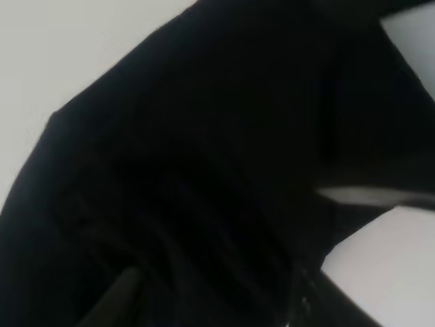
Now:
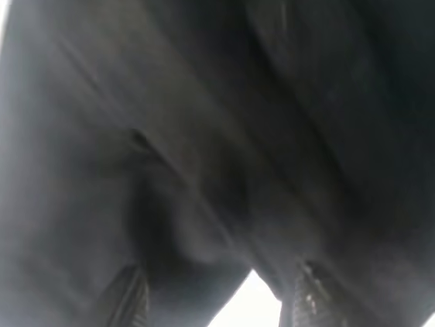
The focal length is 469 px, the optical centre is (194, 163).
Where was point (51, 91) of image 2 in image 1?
[22, 208]
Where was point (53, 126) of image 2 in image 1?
[20, 230]
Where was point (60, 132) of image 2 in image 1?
[24, 234]
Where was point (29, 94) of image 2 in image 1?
[8, 210]
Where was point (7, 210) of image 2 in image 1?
out of view
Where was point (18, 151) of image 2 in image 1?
out of view
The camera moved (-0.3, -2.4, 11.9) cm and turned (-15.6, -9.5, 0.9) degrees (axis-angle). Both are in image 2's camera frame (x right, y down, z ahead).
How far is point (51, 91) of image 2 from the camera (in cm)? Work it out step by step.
Match in image 1: (22, 208)
Lens distortion: small
With the camera's turn undone = (22, 208) rotated by (15.6, 9.5, -0.9) degrees = (105, 82)
Shift in x = 105 - 51 = 54 px
Pixels from centre = 105 - 194 = -89 px
Depth = (focal length * move right - pixels from centre * move ahead) / shift = (469 * (-0.3) - (-89) * 11.9) / 54 = (-140.7 - (-1059.1)) / 54 = 918.4 / 54 = 17.0 cm
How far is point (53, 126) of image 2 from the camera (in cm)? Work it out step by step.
Match in image 1: (20, 230)
Lens distortion: small
With the camera's turn undone = (20, 230) rotated by (15.6, 9.5, -0.9) degrees = (105, 103)
Shift in x = 105 - 53 = 52 px
Pixels from centre = 105 - 194 = -89 px
Depth = (focal length * move right - pixels from centre * move ahead) / shift = (469 * (-0.3) - (-89) * 11.9) / 52 = (-140.7 - (-1059.1)) / 52 = 918.4 / 52 = 17.7 cm
